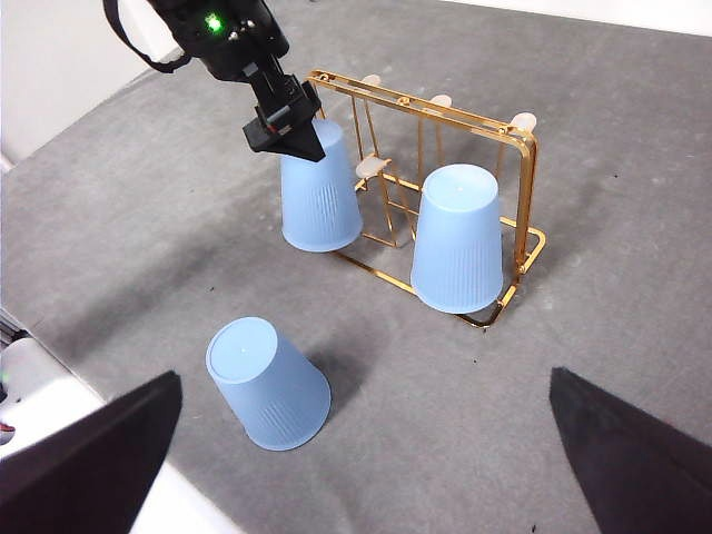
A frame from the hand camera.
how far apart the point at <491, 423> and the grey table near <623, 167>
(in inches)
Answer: Approximately 12.8 in.
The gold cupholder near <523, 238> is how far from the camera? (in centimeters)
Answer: I'd say 43.1 cm.
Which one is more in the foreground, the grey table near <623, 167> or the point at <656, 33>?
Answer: I'd say the grey table near <623, 167>.
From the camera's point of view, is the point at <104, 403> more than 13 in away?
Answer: yes
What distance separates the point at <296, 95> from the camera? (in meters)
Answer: The camera is 0.390 m from the point at <296, 95>.
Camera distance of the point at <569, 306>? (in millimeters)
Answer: About 462 mm.
